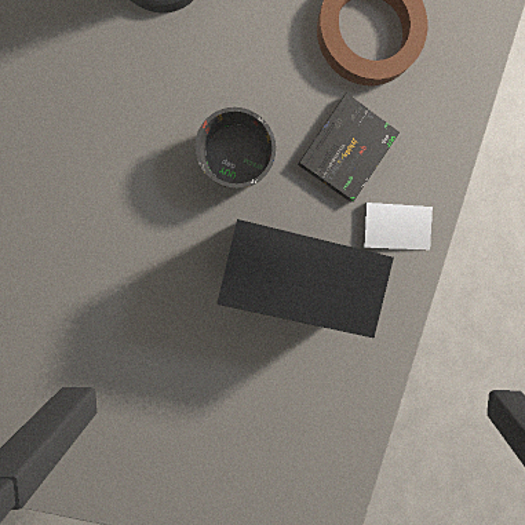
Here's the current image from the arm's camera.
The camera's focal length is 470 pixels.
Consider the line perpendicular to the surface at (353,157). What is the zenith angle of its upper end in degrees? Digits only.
0
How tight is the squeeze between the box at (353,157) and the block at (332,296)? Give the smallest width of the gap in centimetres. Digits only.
4.9
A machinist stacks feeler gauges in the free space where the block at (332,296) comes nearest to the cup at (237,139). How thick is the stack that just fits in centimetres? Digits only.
3.0
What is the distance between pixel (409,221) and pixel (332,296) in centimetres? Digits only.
17.0
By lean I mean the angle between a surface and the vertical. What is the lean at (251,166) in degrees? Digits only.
90
